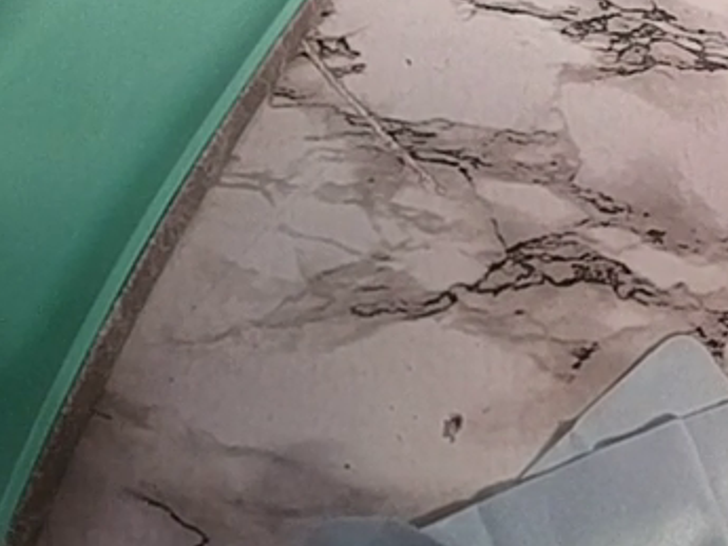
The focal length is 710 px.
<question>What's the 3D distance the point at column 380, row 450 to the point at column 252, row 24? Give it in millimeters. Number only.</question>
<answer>96</answer>
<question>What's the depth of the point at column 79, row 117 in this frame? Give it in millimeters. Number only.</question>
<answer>142</answer>
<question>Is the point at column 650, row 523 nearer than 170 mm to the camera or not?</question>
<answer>Yes</answer>
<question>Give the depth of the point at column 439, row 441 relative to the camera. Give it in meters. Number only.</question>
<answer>0.131</answer>
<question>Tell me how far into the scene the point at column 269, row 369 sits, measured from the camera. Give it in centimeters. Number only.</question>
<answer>13.1</answer>
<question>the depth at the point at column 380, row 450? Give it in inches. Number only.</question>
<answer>5.1</answer>
